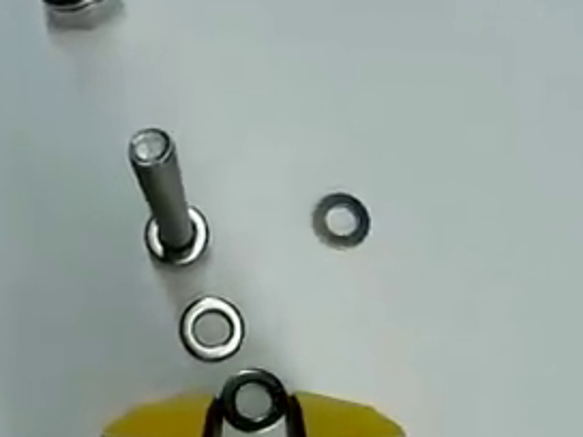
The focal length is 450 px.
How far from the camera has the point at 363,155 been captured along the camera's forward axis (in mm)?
163

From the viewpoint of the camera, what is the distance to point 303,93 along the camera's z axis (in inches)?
6.67

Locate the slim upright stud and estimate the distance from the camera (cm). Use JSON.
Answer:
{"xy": [159, 189], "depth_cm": 9.3}

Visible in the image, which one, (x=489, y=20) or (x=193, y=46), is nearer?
(x=193, y=46)

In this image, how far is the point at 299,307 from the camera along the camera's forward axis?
140 millimetres

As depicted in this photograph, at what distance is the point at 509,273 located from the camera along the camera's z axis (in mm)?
155

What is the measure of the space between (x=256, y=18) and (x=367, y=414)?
0.159 m

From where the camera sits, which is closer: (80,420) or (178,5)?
(80,420)

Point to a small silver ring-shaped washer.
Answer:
(253,399)

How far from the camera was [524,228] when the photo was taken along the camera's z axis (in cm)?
16.3

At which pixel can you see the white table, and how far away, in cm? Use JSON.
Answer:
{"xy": [549, 9], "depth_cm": 22.2}

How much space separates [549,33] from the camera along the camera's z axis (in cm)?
21.2

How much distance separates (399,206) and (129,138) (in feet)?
0.325

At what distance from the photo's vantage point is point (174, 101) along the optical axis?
16.0 centimetres

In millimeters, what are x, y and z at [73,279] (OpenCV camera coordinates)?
(-69, 20, 132)

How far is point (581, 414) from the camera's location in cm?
13.9

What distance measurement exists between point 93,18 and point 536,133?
8.04 inches

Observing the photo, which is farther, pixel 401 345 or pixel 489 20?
pixel 489 20

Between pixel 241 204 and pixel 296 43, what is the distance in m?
0.077

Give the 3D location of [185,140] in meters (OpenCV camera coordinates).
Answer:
(-0.037, -0.028, 0.155)
